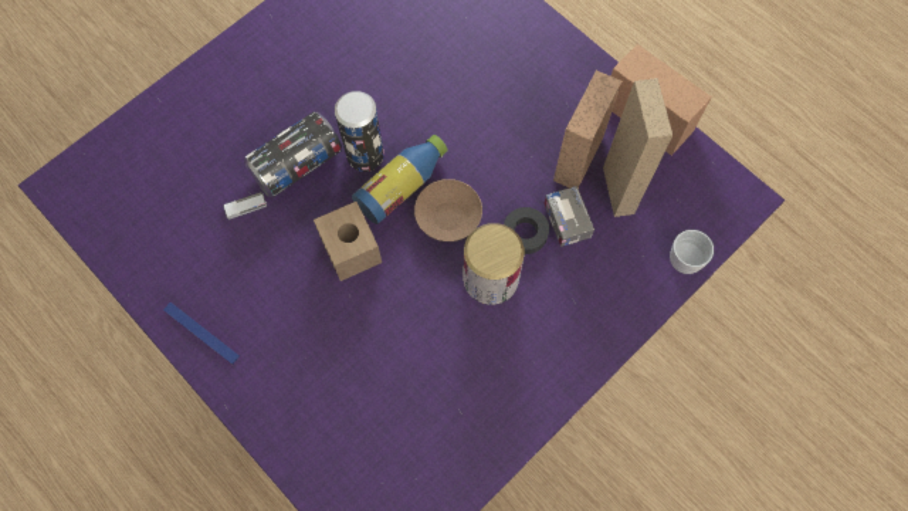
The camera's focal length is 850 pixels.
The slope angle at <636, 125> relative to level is 90 deg.
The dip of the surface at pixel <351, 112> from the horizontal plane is 0 deg.
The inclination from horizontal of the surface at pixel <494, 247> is 0 deg.
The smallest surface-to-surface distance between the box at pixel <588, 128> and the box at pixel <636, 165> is 2 cm.
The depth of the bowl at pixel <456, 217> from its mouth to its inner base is 2 cm.
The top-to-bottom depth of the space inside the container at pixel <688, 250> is 3 cm.
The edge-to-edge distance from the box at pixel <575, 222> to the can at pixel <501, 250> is 7 cm.
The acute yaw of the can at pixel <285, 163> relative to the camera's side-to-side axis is 38 deg.
